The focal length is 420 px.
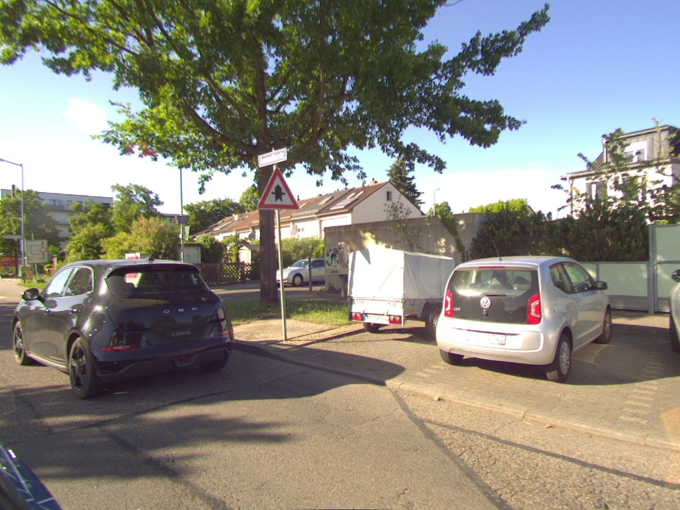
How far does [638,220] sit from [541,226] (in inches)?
77.6

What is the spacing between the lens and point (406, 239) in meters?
13.1

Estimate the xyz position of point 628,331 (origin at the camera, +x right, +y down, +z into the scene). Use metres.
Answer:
(5.07, 1.30, 7.38)

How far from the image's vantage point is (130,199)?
67.0 metres

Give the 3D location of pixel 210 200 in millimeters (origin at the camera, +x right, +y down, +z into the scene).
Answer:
(-22665, -9252, 74725)

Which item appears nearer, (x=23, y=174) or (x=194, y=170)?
(x=194, y=170)

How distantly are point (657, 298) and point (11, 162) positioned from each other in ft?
123

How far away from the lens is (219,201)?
251ft

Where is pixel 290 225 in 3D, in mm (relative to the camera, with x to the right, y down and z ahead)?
(-5346, -3078, 45923)

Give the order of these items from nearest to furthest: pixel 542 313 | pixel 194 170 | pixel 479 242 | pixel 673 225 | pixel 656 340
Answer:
pixel 542 313 < pixel 656 340 < pixel 673 225 < pixel 479 242 < pixel 194 170

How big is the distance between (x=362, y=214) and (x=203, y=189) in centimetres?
2599

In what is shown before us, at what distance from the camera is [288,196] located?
762cm

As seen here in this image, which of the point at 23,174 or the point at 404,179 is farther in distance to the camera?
the point at 404,179

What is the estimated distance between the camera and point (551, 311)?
4893 mm

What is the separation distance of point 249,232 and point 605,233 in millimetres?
48521

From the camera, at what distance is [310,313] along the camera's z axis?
10012 millimetres

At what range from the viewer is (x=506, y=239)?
10.4 meters

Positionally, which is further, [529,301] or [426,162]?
[426,162]

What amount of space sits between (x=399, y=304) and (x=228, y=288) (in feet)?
10.0

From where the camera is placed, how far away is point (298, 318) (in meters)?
9.29

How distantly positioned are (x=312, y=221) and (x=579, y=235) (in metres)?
34.6

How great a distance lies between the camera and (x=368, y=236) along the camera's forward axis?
14.2 m

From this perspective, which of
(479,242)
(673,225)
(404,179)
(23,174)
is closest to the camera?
(673,225)
